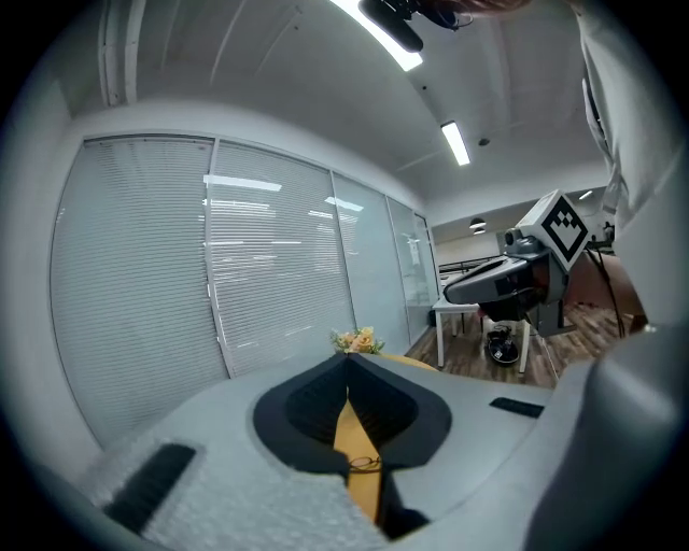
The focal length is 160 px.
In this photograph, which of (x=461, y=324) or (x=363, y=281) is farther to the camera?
(x=461, y=324)

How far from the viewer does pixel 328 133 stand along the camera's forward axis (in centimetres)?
157.4

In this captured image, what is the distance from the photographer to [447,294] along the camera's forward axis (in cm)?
18.5

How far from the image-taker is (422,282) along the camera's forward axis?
2789 mm

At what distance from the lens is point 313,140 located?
4.609 feet

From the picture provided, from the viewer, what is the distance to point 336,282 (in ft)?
4.593

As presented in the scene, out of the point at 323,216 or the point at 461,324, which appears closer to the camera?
the point at 323,216

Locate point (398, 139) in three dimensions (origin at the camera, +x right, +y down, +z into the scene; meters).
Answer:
(0.910, -2.269, 2.186)

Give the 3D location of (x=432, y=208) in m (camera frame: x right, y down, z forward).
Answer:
(2.114, -1.598, 3.485)

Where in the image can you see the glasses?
(362, 463)

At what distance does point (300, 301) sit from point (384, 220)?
5.270ft

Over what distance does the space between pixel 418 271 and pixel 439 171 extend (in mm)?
2560

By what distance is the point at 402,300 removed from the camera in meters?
2.148

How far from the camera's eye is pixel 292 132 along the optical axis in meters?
1.228

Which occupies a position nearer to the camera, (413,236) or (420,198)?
(413,236)

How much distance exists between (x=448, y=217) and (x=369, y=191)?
8.168 ft

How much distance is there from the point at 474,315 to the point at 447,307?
1914 mm

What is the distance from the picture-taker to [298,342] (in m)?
1.084
